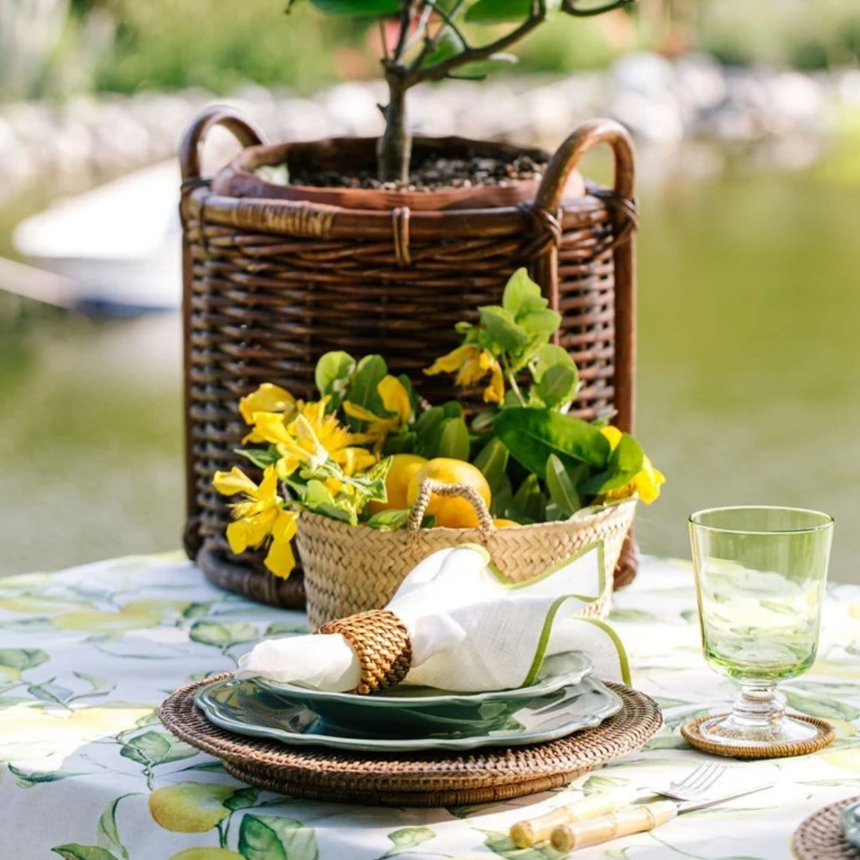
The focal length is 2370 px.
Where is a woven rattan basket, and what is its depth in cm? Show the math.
Position in the image: (380, 301)
Opposite edges: (184, 356), (631, 228)
Apparent size = sqrt((631 - 184)^2 + (356 - 228)^2) = 465 px
Physical size: about 40.8 cm
Distance = focal length * physical size / apparent size = 2370 * 40.8 / 465 = 207.9 cm
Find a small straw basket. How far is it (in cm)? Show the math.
Position in the image: (396, 552)
Opposite edges: (303, 565), (626, 531)
Apparent size = sqrt((626 - 303)^2 + (565 - 531)^2) = 325 px
Physical size: about 24.8 cm
Distance = focal length * physical size / apparent size = 2370 * 24.8 / 325 = 180.8 cm
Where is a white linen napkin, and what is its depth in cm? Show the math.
Position in the image: (466, 629)
Opposite edges: (243, 663), (607, 588)
Apparent size = sqrt((607 - 243)^2 + (663 - 588)^2) = 372 px
Physical size: about 25.6 cm
Distance = focal length * physical size / apparent size = 2370 * 25.6 / 372 = 163.1 cm
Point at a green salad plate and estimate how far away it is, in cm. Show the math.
Position in the image: (463, 736)
Opposite edges: (208, 719), (611, 716)
Apparent size = sqrt((611 - 208)^2 + (719 - 716)^2) = 403 px
Physical size: about 27.3 cm
Distance = focal length * physical size / apparent size = 2370 * 27.3 / 403 = 160.5 cm
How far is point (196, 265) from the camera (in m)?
2.181
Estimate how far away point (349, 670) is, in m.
1.597
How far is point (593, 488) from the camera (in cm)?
187.3
